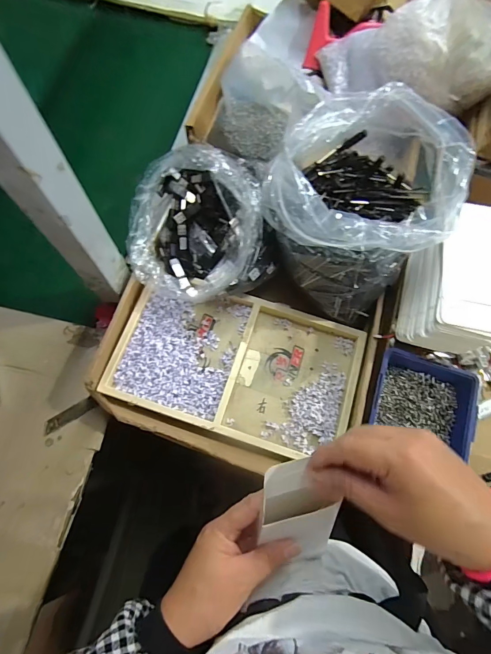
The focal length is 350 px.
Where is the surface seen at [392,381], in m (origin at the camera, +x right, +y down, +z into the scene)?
(0.194, 0.073, 0.459)

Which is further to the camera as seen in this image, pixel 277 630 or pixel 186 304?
pixel 186 304

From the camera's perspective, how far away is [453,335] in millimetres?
404

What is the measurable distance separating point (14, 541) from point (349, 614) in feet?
1.283

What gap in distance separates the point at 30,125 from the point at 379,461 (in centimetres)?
33.8

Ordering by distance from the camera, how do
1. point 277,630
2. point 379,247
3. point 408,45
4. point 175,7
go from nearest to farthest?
point 277,630, point 379,247, point 408,45, point 175,7

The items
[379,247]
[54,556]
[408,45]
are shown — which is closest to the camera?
[379,247]

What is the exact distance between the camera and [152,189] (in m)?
0.474

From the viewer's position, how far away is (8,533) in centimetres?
42.5

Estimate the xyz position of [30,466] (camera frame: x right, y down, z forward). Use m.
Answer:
(-0.280, 0.181, 0.451)

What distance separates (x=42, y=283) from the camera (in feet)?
1.896

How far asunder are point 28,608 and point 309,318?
1.610 feet

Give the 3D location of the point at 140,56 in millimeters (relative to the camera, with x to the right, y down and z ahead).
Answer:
(-216, -559, 716)

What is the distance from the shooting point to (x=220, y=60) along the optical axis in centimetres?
67.4

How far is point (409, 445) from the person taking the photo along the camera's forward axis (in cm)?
22.3

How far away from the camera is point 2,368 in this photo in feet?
1.614

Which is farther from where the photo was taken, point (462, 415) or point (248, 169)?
point (248, 169)

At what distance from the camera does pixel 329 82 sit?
1.994 ft

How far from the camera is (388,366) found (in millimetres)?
458

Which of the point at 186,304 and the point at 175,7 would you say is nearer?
the point at 186,304

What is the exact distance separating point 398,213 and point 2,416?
0.587m

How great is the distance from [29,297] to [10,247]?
8.9 cm

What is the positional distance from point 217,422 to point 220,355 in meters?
0.094
